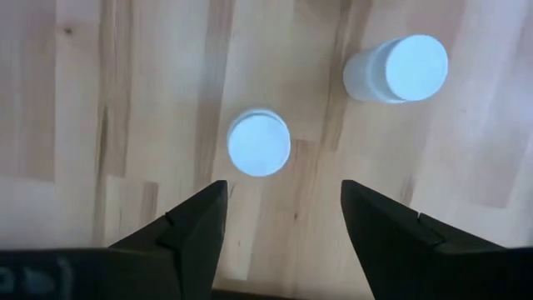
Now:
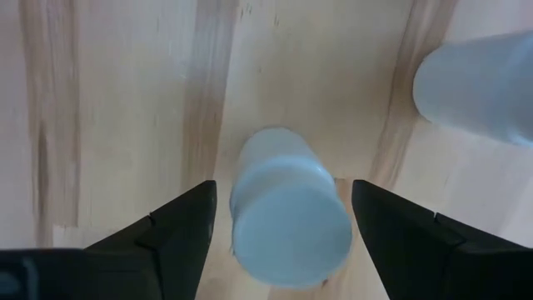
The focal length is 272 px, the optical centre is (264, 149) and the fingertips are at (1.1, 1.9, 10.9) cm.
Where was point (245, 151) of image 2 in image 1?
[236, 121]
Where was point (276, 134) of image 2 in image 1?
[257, 109]
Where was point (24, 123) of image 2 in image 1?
[94, 107]
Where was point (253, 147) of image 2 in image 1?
[241, 117]
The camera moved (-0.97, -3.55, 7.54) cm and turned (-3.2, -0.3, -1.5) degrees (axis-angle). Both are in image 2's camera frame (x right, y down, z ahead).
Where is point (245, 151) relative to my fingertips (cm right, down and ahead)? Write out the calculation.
Match in image 1: (236, 121)
Lens distortion: small
Corrected for the turn = (236, 121) rotated by (3.2, 0.3, 1.5) degrees = (238, 105)
Shift in y = 105 − 151 = -46 px
Pixels from centre = 105 − 149 = -44 px
Depth = (focal length × move down − pixels from centre × move ahead) ÷ shift = (272 × (-3.55) − (-44) × 7.54) ÷ (-46) = (-965.6 − (-331.76)) ÷ (-46) = -633.84 ÷ (-46) = 13.8 cm
Right of the camera = (x − centre x) × depth ÷ focal length = (245 − 264) × 13.8 ÷ 272 = -1.0 cm
Down from the camera = (y − centre y) × depth ÷ focal length = (151 − 149) × 13.8 ÷ 272 = 0.1 cm
From the fingertips = (right, down, depth) − fingertips = (-1.0, 0.1, 13.8) − (1.1, 1.9, 10.9) = (-2.1, -1.8, 2.9) cm
Would the fingertips close on that exact spot? no
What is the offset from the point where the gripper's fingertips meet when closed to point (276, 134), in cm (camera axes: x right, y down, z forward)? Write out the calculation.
Match in image 1: (257, 109)
Lens distortion: small
Corrected for the turn = (257, 109) rotated by (3.2, 0.3, 1.5) degrees = (260, 93)
Shift in y = 93 − 134 = -41 px
Pixels from centre = 93 − 149 = -56 px
Depth = (focal length × move down − pixels from centre × move ahead) ÷ shift = (272 × (-3.55) − (-56) × 7.54) ÷ (-41) = (-965.6 − (-422.24)) ÷ (-41) = -543.36 ÷ (-41) = 13.3 cm
Right of the camera = (x − centre x) × depth ÷ focal length = (276 − 264) × 13.3 ÷ 272 = 0.6 cm
Down from the camera = (y − centre y) × depth ÷ focal length = (134 − 149) × 13.3 ÷ 272 = -0.7 cm
From the fingertips = (right, down, depth) − fingertips = (0.6, -0.7, 13.3) − (1.1, 1.9, 10.9) = (-0.5, -2.6, 2.4) cm
Would the fingertips close on that exact spot? no
